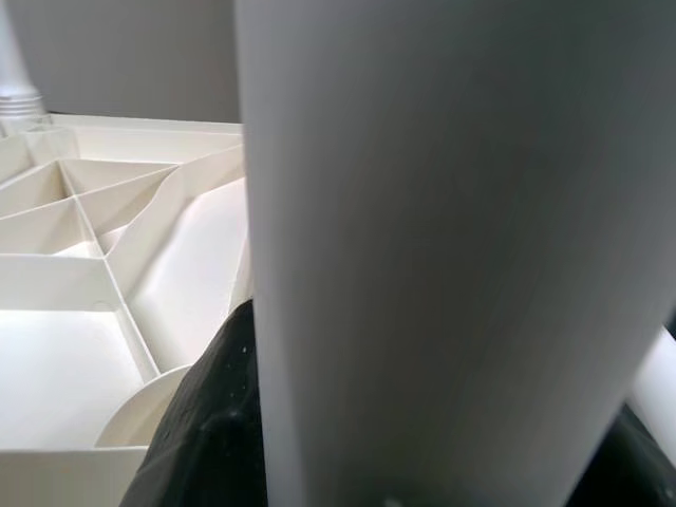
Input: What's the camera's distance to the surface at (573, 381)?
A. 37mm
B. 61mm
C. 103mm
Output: B. 61mm
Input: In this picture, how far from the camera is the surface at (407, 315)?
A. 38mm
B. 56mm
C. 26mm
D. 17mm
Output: B. 56mm
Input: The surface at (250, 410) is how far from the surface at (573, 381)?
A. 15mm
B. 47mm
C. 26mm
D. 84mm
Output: B. 47mm
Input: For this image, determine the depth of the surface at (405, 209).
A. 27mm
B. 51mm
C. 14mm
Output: B. 51mm
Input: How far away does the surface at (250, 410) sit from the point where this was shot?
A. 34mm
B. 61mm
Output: B. 61mm
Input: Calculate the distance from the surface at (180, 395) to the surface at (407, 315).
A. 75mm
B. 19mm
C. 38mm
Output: C. 38mm
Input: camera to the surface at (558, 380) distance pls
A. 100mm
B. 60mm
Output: B. 60mm
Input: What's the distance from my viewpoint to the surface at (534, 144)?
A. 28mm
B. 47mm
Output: B. 47mm
